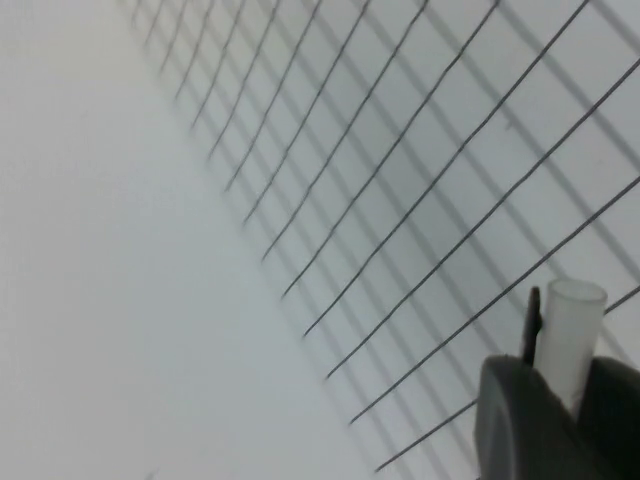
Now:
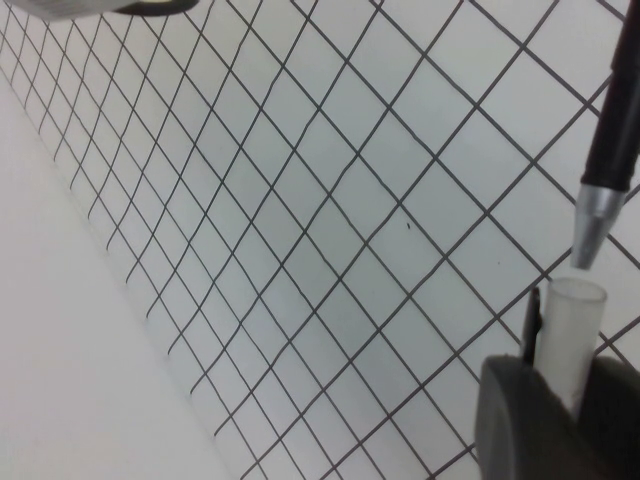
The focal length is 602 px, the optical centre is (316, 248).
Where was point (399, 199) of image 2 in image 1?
[499, 100]
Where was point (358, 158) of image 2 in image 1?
[458, 60]
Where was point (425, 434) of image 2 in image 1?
[513, 333]
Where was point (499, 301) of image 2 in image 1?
[598, 203]
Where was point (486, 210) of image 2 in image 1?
[590, 108]
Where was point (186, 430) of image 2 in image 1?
[284, 325]
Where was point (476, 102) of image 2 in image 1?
out of view
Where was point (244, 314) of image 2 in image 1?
[338, 220]
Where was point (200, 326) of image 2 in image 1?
[296, 232]
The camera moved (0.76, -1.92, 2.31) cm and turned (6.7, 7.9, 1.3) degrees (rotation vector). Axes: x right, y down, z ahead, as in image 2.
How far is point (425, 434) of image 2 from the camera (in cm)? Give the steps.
In image 1: (513, 333)
Lens distortion: small
Without the rotation = (513, 333) rotated by (-6.7, -7.9, -1.3) degrees = (430, 399)
Shift in y = 399 - 434 = -35 px
Pixels from centre = 399 - 248 = 151 px
Depth = (focal length × move down - pixels from centre × move ahead) / shift = (602 × (-1.92) - 151 × 2.31) / (-35) = (-1155.84 - 348.81) / (-35) = -1504.65 / (-35) = 43.0 cm
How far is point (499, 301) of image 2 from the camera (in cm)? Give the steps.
In image 1: (598, 203)
Lens distortion: small
Without the rotation = (598, 203) rotated by (-6.7, -7.9, -1.3) degrees = (502, 269)
Shift in y = 269 - 301 = -32 px
Pixels from centre = 269 - 248 = 21 px
Depth = (focal length × move down - pixels from centre × move ahead) / shift = (602 × (-1.92) - 21 × 2.31) / (-32) = (-1155.84 - 48.51) / (-32) = -1204.35 / (-32) = 37.6 cm
